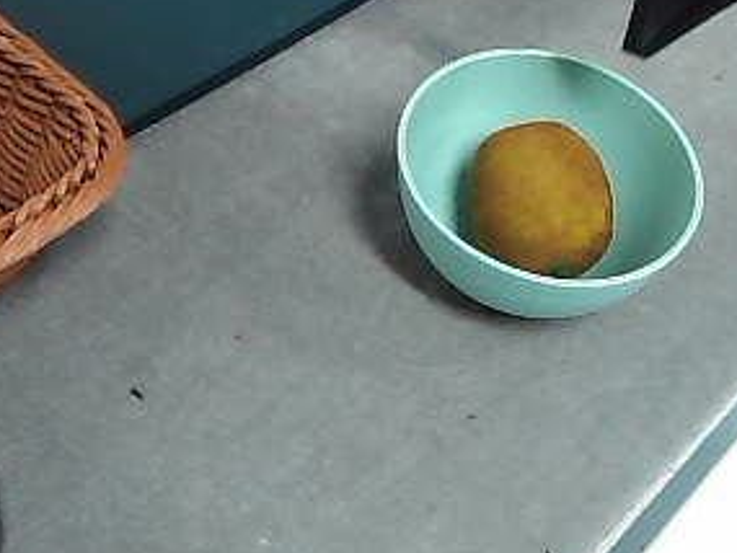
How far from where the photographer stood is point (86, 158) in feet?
1.317

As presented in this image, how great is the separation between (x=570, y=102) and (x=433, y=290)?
101mm

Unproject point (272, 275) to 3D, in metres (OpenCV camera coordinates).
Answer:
(-0.038, -0.001, 0.463)

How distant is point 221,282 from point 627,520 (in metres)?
0.175

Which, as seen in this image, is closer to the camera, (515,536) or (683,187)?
(515,536)

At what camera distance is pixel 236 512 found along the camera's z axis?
404 mm

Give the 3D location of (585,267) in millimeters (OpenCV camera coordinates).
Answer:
(85, -4, 455)

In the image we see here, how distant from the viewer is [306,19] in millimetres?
543

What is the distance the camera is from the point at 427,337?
17.96 inches

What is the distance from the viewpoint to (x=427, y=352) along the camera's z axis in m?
0.452

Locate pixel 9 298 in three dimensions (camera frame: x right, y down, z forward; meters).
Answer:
(-0.132, 0.008, 0.440)

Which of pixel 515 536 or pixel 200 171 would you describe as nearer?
pixel 515 536

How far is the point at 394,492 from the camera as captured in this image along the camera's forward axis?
1.362 feet

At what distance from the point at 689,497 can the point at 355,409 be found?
0.126 metres

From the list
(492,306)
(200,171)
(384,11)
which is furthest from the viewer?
(384,11)

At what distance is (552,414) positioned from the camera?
0.443m

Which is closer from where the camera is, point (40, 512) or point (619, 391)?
point (40, 512)

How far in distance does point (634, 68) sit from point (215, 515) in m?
0.302

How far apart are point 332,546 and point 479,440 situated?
0.225 feet

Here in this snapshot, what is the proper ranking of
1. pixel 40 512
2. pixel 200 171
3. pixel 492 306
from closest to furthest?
pixel 40 512
pixel 492 306
pixel 200 171

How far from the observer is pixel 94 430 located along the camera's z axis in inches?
16.30

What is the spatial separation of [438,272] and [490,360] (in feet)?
0.147

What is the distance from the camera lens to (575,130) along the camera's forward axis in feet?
1.618
